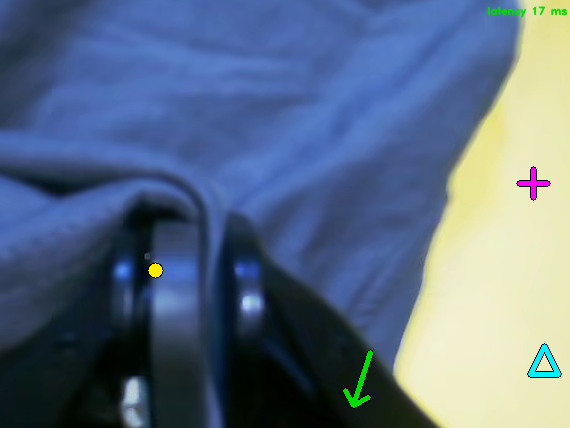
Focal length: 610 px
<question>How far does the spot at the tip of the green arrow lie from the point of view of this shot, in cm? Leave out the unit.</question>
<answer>7.0</answer>
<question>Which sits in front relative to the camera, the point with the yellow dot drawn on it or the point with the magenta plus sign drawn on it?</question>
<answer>point with the yellow dot drawn on it</answer>
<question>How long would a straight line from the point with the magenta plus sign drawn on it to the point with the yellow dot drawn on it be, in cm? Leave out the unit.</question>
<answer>28.7</answer>
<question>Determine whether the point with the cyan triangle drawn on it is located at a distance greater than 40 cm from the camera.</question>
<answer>No.</answer>
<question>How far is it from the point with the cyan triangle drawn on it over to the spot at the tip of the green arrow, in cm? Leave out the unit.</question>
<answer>28.3</answer>
